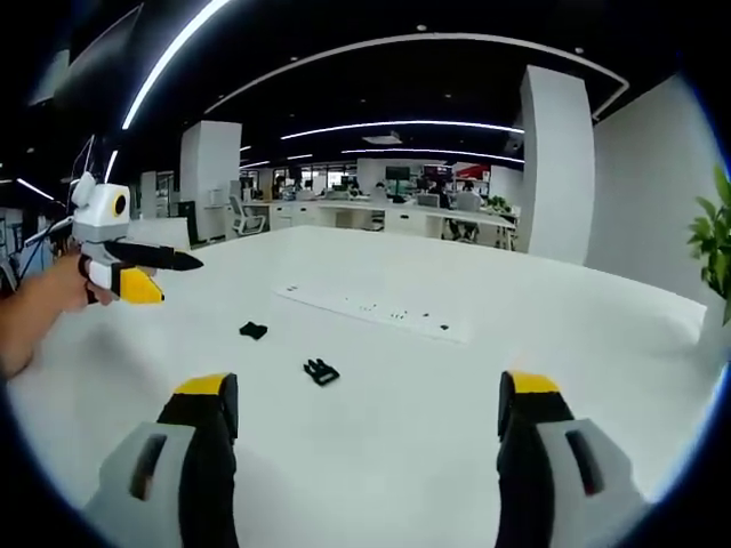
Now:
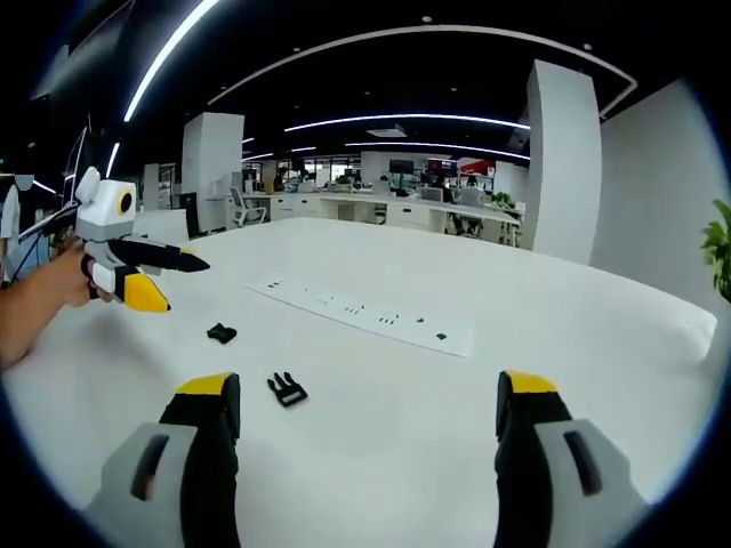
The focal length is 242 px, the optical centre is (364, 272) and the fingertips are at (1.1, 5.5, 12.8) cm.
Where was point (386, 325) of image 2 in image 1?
[396, 320]
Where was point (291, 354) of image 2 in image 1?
[319, 345]
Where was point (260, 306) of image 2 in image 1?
[283, 307]
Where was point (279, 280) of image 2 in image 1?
[295, 284]
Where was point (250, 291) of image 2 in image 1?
[271, 295]
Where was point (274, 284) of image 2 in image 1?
[292, 288]
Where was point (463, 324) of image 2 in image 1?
[463, 317]
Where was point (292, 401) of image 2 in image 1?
[327, 380]
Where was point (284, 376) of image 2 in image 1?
[317, 361]
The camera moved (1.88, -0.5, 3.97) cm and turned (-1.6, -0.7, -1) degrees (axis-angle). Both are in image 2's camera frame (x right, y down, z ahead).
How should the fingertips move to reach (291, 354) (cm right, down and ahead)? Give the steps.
Same point in image 1: (319, 345)
Lens distortion: too large to triangulate
Estimated depth ≈ 19.3 cm
Right of the camera ≈ -6.2 cm
Down from the camera ≈ 7.1 cm
Offset = (right, down, depth) - fingertips = (-6.2, 7.1, 19.3) - (1.1, 5.5, 12.8) = (-7.3, 1.6, 6.5) cm
Between the fingers? no
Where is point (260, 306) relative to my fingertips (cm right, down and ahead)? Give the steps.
Same point in image 1: (283, 307)
Lens distortion: too large to triangulate
Estimated depth ≈ 26.5 cm
Right of the camera ≈ -12.2 cm
Down from the camera ≈ 4.0 cm
Offset = (right, down, depth) - fingertips = (-12.2, 4.0, 26.5) - (1.1, 5.5, 12.8) = (-13.3, -1.5, 13.7) cm
Between the fingers? no
